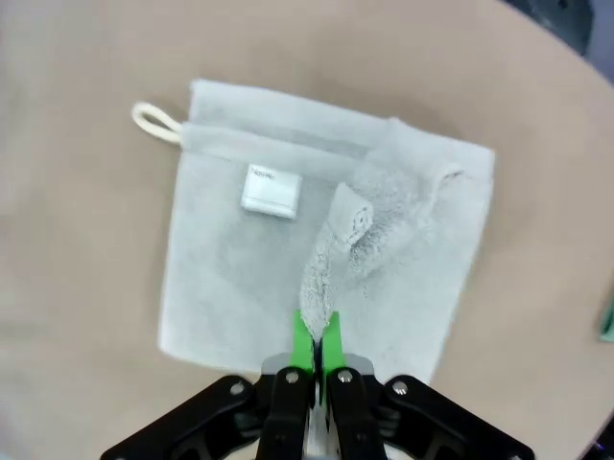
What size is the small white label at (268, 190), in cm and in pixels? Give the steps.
Actual size ≈ 3.3 cm
Edge pixels: (245, 186), (298, 197)
Size in pixels = √((298 - 245)² + (197 - 186)²) = 54 px
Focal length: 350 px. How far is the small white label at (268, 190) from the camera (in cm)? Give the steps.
Distance from the camera = focal length · actual size / size in pixels = 350 · 3.3 / 54 = 21.4 cm
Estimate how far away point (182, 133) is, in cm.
19.2
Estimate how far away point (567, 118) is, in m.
0.215
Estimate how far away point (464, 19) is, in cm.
18.9
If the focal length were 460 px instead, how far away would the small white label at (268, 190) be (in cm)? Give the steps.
Distance from the camera = focal length · actual size / size in pixels = 460 · 3.3 / 54 = 28.1 cm
